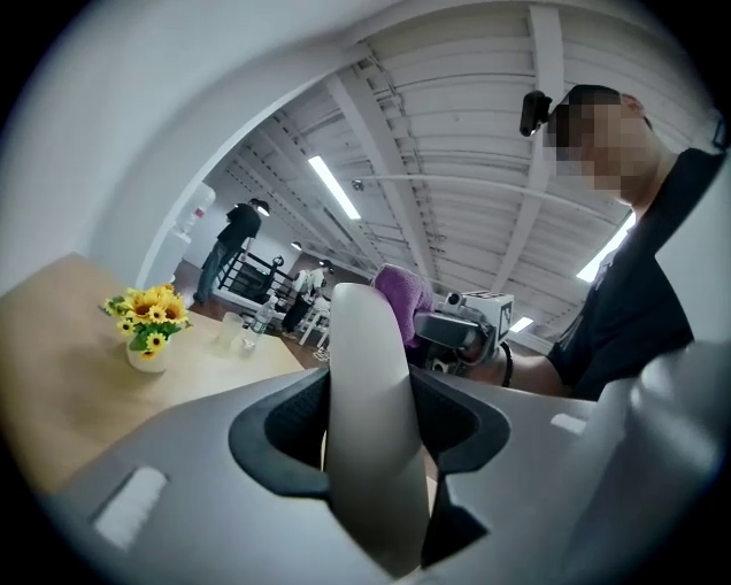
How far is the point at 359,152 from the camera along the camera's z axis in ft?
6.889

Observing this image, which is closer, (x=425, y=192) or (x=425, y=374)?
(x=425, y=374)

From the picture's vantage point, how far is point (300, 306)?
3.119m

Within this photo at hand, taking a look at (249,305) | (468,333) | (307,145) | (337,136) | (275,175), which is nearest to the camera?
(468,333)

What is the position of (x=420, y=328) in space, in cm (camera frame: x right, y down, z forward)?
(5.4, 3.6, 16.6)

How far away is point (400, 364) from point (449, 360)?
0.132 meters

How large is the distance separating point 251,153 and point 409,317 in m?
5.516

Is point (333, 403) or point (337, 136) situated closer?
point (333, 403)

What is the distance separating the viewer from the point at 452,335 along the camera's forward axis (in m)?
0.164

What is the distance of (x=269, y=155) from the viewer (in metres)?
3.030

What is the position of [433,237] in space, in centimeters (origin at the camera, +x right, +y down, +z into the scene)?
(127.7, -103.0, 302.3)

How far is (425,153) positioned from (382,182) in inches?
25.96

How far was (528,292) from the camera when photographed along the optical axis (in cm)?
245.4

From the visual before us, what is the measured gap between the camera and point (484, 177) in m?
1.478

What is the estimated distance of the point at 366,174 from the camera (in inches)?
96.76

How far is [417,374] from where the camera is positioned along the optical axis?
0.087 meters

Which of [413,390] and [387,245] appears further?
[387,245]

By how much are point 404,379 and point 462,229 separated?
9.703ft

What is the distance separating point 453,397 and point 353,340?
60 millimetres

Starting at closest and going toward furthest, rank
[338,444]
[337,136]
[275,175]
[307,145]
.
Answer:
1. [338,444]
2. [337,136]
3. [307,145]
4. [275,175]

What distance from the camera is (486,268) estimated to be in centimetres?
286.5

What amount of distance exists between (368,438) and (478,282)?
4.182 m

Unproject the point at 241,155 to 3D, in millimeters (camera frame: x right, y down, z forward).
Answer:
(-3130, -3424, 3104)
